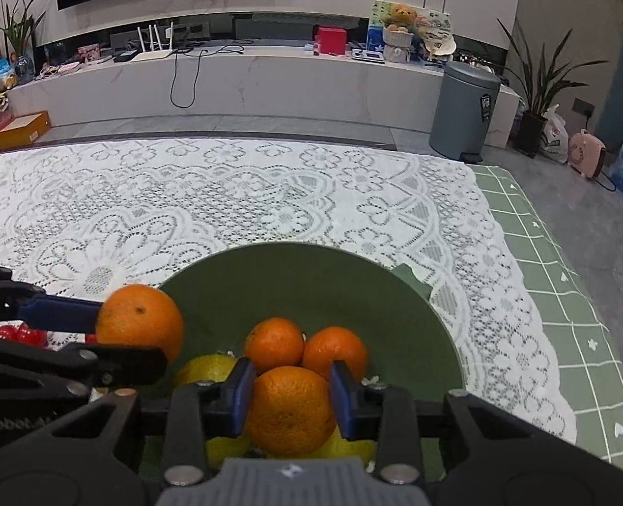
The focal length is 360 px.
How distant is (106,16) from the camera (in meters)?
1.481

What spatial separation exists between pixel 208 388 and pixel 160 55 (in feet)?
6.158

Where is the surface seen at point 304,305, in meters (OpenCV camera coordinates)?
(-0.005, 0.038, 0.265)

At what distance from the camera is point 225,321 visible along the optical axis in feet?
0.849

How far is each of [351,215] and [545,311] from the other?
0.804 feet

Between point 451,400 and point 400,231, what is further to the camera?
point 400,231

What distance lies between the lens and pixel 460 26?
150.6 cm

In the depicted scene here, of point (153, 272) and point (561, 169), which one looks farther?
point (561, 169)

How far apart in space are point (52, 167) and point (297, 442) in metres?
0.608

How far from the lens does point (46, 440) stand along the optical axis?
51mm

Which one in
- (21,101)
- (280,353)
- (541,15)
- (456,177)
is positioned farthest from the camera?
(21,101)

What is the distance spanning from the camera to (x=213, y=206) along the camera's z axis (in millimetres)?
423

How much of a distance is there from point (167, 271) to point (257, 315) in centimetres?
12.7

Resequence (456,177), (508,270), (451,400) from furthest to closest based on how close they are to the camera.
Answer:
(456,177)
(508,270)
(451,400)

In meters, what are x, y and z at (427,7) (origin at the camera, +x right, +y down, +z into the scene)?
(0.583, -1.226, 1.463)

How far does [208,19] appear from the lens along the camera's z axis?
5.179ft

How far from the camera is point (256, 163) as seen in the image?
1.651ft

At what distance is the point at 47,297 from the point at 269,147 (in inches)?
17.24

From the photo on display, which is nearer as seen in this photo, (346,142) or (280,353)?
(280,353)

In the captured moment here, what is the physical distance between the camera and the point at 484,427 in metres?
0.072

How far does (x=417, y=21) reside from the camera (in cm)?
148.1

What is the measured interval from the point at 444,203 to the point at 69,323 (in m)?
0.437

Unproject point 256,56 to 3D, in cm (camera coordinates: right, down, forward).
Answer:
(-23.5, -89.0, 147.8)
